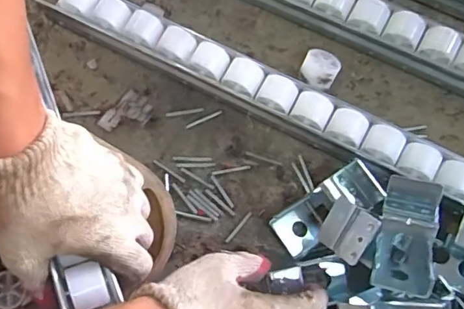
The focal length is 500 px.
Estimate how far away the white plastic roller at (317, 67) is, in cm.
48.8
